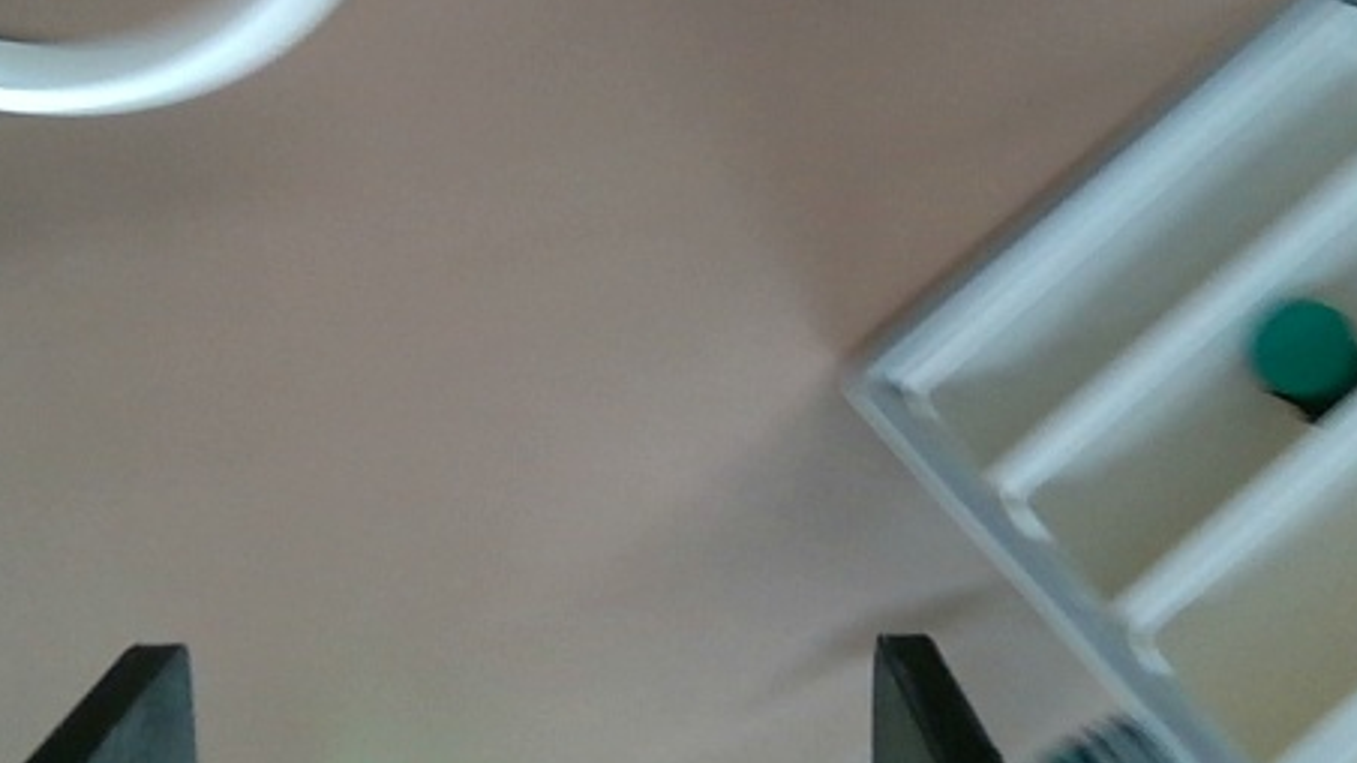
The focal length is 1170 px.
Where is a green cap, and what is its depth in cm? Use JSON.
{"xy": [1307, 355], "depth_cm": 46.4}
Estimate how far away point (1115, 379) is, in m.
0.463
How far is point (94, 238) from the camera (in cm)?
34.2
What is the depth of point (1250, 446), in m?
0.465
